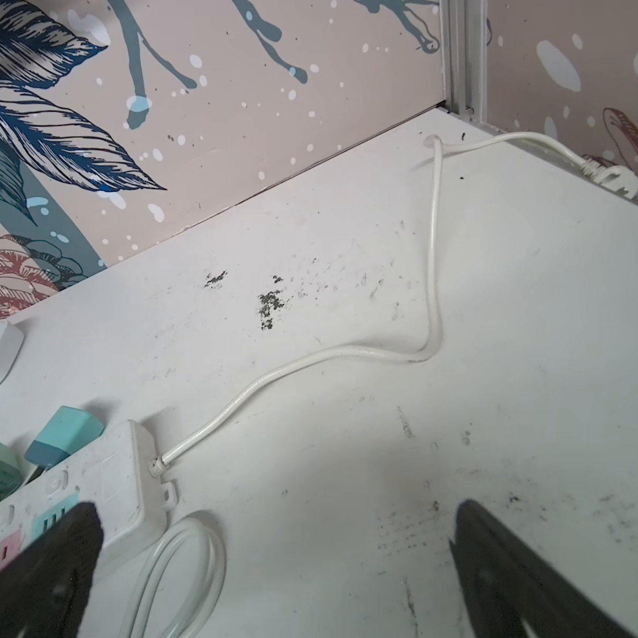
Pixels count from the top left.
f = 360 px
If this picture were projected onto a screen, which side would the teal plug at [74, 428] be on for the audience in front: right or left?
left

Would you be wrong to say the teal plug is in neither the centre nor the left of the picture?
yes

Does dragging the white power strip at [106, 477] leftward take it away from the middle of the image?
yes

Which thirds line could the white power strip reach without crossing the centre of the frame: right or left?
left

